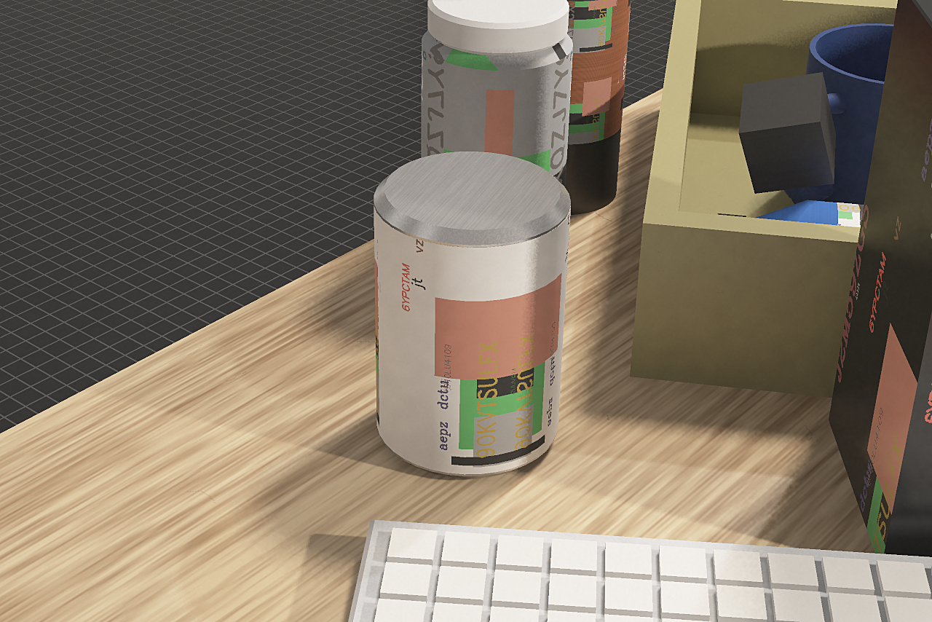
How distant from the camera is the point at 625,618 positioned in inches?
20.53

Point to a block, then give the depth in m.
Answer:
(788,133), 0.705 m

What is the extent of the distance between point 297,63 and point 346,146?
1.103 feet

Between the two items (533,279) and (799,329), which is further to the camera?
(799,329)

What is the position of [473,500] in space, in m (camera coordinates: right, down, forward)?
(0.003, 0.073, 0.603)

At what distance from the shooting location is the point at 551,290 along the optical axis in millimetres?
584

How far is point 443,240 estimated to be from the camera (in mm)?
558

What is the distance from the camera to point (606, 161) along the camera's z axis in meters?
0.804

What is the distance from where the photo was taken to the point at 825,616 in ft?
1.734

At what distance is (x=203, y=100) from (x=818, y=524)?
1969 millimetres

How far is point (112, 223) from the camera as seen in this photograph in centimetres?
208.4

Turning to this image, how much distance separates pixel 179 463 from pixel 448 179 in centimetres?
15.5

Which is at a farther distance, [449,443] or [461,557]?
[449,443]

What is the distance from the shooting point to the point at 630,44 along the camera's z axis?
2.678 m

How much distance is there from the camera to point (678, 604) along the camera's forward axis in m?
0.528

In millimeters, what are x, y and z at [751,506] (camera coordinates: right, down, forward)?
(110, 75, 602)

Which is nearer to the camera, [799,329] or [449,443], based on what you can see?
[449,443]
